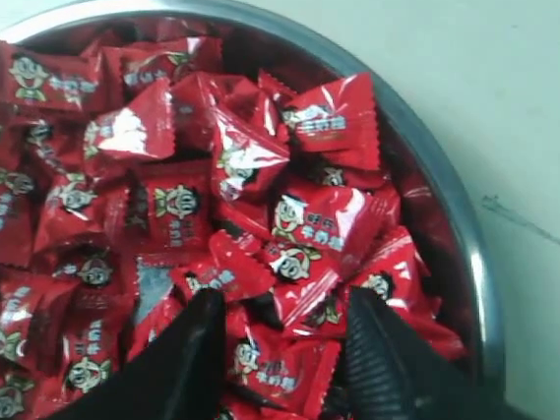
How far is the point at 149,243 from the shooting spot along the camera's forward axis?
0.18 metres

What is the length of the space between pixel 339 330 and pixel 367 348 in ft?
0.24

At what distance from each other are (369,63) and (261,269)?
0.298 ft

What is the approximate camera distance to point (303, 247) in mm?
166

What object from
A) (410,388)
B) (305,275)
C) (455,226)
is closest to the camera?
(410,388)

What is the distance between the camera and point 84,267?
0.607 ft

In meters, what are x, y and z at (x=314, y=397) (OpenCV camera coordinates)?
(0.012, 0.063, 0.166)

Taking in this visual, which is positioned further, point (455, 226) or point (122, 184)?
point (122, 184)

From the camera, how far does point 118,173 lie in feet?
0.55

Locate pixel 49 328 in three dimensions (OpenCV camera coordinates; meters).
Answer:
(-0.080, 0.041, 0.174)

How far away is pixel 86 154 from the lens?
0.16 m

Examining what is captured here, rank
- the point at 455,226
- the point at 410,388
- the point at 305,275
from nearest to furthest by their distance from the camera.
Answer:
the point at 410,388 < the point at 455,226 < the point at 305,275

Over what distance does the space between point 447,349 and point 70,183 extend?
0.13m

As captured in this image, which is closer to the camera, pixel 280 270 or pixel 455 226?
pixel 455 226

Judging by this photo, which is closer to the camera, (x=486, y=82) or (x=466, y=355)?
(x=466, y=355)

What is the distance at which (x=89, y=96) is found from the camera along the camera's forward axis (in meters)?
0.16

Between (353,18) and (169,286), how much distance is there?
0.420 ft

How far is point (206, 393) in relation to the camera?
9.8 cm

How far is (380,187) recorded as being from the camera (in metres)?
0.16

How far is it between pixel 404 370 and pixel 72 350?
0.14 m

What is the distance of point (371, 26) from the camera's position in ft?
0.62

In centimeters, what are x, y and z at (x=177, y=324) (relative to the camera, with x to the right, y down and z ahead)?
(-2.0, 2.2, 9.6)

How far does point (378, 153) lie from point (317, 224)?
0.097ft
